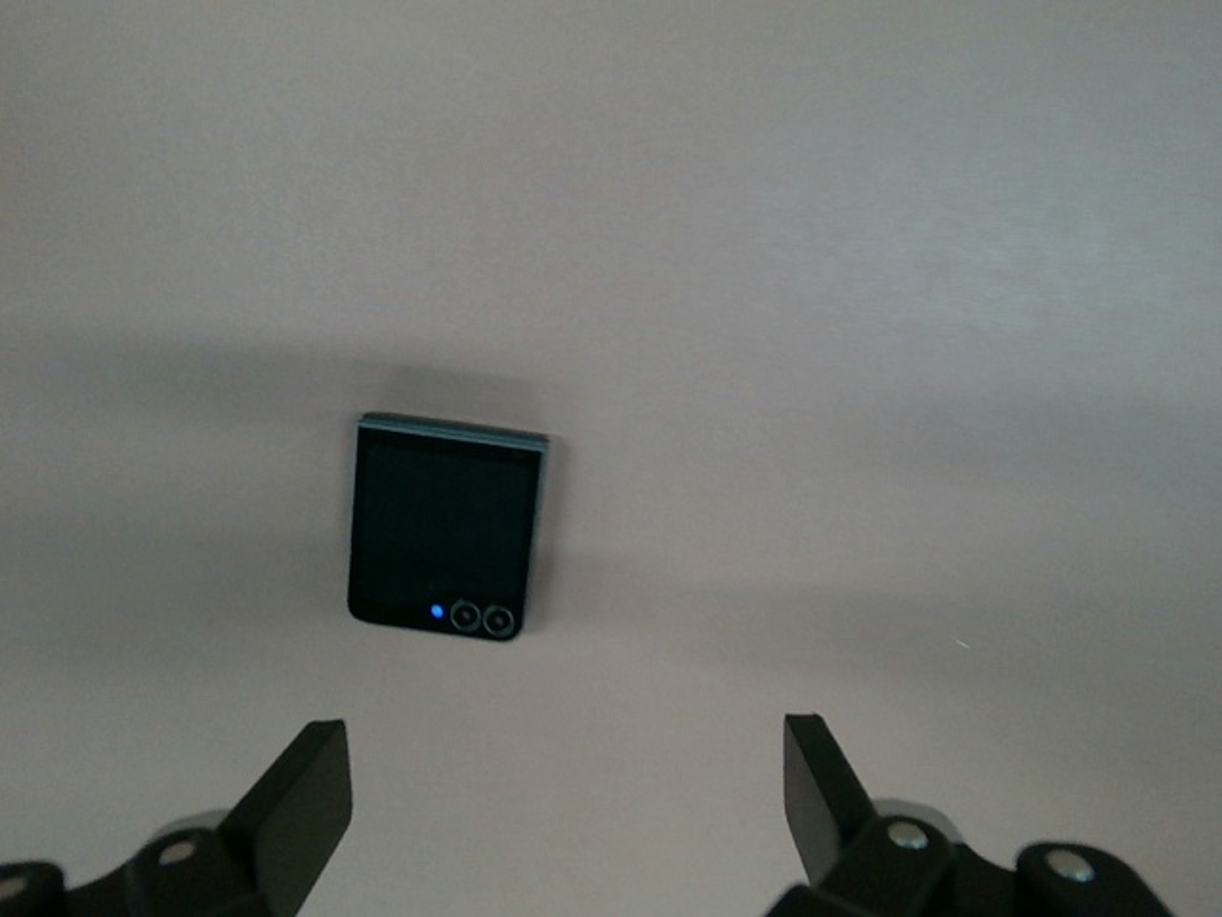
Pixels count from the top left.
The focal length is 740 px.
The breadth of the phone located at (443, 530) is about 7.0 cm.
